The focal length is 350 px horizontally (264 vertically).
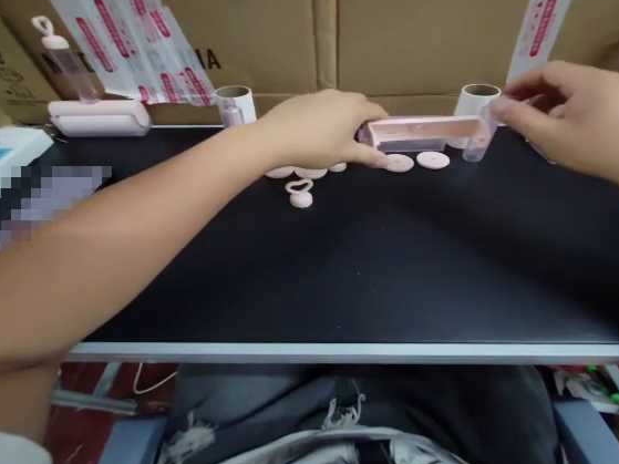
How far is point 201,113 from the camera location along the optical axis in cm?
48.8

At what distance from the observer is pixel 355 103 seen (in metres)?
0.262

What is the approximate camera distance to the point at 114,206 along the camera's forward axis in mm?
213

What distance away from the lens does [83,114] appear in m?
0.453

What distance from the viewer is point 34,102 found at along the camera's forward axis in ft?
1.550

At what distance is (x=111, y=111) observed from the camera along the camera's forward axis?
0.447 meters

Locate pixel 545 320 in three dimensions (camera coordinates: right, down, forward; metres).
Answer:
(0.185, 0.088, 0.289)

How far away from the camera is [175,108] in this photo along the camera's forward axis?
0.483 m

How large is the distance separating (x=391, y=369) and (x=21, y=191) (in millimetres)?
561

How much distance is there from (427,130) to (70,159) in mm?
507

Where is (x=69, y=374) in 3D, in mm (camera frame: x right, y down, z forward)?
(-637, 484, 1076)

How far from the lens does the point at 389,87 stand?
44.6cm

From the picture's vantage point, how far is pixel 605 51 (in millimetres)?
375

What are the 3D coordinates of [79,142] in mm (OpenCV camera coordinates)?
(-330, -173, 494)
